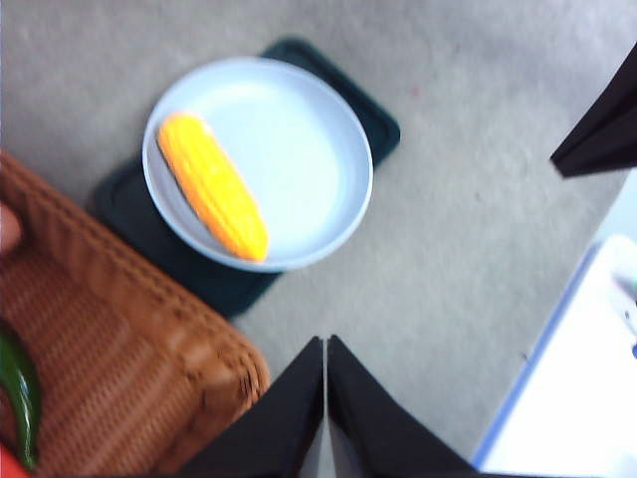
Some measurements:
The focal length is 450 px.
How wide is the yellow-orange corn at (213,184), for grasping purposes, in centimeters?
4.8 cm
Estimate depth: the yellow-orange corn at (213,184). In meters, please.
0.378 m
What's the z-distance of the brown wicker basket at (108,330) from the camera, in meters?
0.351 m
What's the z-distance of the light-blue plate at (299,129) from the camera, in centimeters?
45.6 cm
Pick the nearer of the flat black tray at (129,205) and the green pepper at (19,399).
The green pepper
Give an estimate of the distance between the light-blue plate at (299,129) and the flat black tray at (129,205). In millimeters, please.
176 mm
